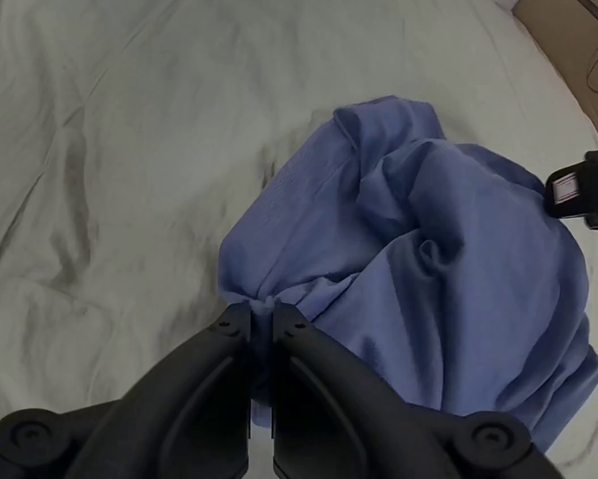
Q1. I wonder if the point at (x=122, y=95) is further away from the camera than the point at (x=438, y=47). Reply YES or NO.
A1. NO

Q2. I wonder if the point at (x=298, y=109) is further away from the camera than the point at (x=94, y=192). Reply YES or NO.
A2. YES

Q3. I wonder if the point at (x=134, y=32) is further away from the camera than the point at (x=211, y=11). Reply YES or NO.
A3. NO

